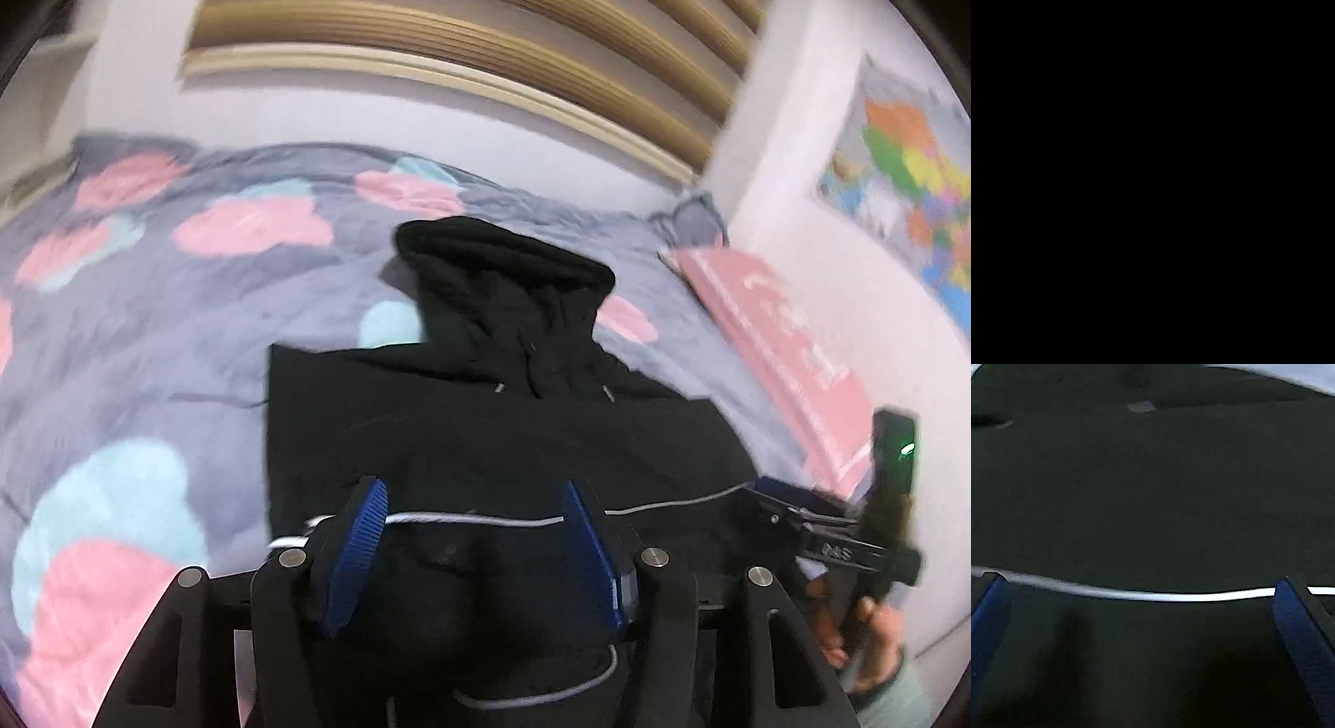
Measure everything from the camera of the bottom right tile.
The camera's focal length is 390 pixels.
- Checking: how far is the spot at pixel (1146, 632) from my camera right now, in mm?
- 169 mm
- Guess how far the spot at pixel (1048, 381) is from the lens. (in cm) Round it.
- 30 cm
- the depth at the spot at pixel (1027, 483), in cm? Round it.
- 22 cm
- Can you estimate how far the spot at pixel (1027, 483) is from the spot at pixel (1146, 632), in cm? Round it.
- 12 cm
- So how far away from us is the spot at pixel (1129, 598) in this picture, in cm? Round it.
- 18 cm
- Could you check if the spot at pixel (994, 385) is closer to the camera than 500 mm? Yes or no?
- yes
